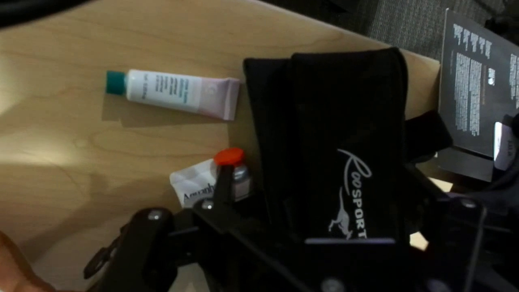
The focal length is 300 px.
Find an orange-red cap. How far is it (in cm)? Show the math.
Pixel: (229, 156)
Edge pixels: (213, 157), (245, 157)
Span in pixels = 245 - 213 = 32 px
Physical span ≈ 1.8 cm
Depth = focal length × physical span / span in pixels = 300 × 1.8 / 32 = 16.9 cm
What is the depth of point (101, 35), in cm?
14.9
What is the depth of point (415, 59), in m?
0.218
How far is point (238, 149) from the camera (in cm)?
17.6
